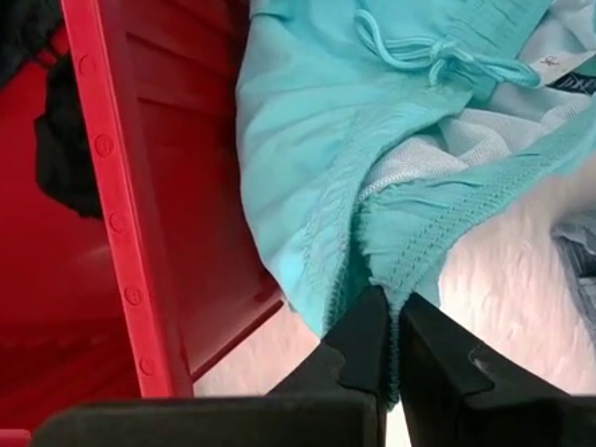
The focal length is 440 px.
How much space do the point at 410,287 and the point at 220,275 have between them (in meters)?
0.186

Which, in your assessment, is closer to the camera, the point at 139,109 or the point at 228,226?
the point at 139,109

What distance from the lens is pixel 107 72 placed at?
186 mm

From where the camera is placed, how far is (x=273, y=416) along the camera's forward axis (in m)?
0.035

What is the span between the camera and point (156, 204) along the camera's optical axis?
0.666 feet

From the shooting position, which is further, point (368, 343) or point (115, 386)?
point (115, 386)

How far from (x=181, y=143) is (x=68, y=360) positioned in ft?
0.670

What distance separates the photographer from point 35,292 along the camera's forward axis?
47.0 cm

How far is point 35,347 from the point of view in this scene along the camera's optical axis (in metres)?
0.385

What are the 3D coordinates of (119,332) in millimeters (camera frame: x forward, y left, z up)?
(382, 149, -92)

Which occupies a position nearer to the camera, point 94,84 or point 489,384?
point 489,384

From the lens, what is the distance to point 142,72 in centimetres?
21.1

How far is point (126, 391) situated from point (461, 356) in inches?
9.49

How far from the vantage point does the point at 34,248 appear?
465 mm

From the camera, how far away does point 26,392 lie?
0.945 ft

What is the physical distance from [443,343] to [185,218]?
0.606 feet

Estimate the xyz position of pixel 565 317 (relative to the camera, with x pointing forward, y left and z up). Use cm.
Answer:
(31.8, -21.2, -7.5)

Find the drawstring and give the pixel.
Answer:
(433, 56)
